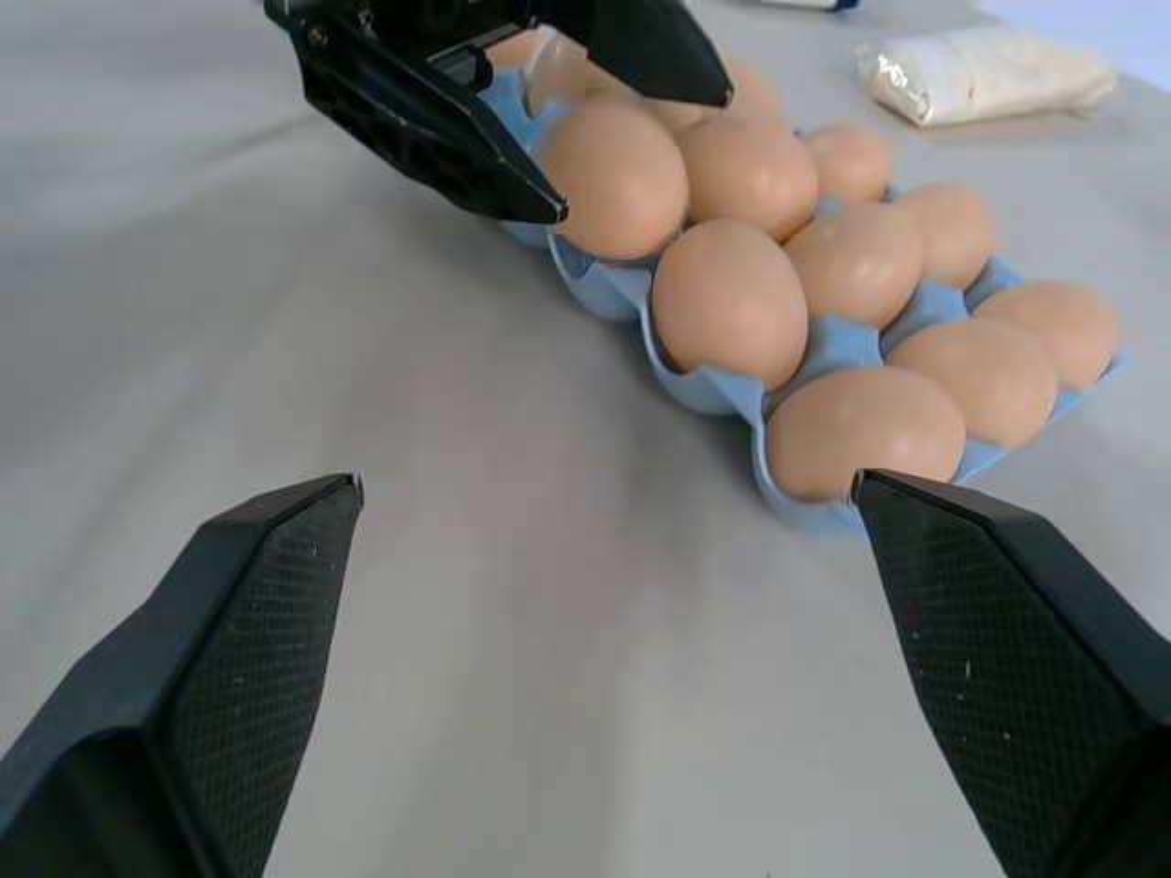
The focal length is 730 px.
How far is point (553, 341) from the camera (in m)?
0.233
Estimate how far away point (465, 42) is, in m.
0.217
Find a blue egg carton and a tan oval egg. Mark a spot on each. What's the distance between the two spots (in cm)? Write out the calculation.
Blue egg carton: at (612, 291), depth ≈ 21.3 cm
Tan oval egg: at (725, 291), depth ≈ 19.5 cm
Difference across the image ≈ 3.0 cm
Depth difference = 21.3 − 19.5 = 1.8 cm
Distance = √(difference across the image² + depth difference²) = √(3.0² + 1.8²) = 3.5 cm
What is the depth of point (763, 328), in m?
0.196
